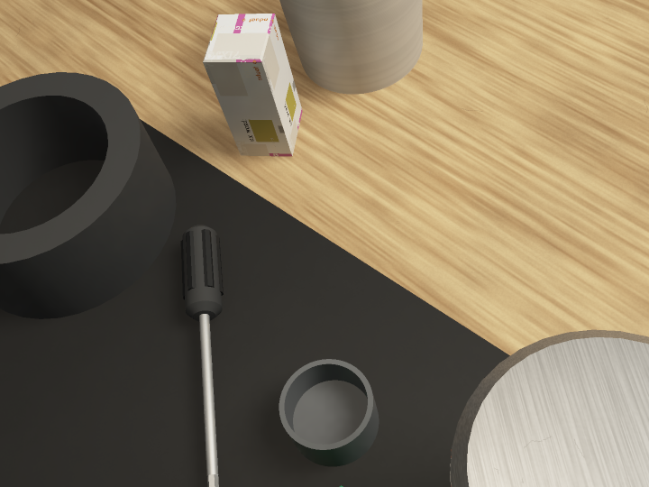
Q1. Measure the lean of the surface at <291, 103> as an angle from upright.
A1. ~0°

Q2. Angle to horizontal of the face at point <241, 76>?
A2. ~90°

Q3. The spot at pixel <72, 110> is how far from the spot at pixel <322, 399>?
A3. ~7.1 inches

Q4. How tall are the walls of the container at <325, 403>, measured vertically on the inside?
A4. ~0.6 inches

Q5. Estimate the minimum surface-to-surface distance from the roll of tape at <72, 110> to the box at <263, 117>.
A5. ~1.4 inches

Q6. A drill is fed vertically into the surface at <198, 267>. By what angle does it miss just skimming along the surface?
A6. ~82°

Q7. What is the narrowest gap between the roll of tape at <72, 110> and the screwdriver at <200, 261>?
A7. ~0.5 inches

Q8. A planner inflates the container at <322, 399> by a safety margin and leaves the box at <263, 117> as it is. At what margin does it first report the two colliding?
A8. ~4.7 inches

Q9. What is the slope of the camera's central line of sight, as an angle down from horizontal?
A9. ~56°

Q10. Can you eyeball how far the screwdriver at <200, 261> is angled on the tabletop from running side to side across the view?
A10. ~83°

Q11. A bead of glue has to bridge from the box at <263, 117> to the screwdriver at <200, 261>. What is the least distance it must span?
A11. ~1.9 inches

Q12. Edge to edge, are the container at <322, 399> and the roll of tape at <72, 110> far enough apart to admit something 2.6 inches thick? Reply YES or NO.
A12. YES

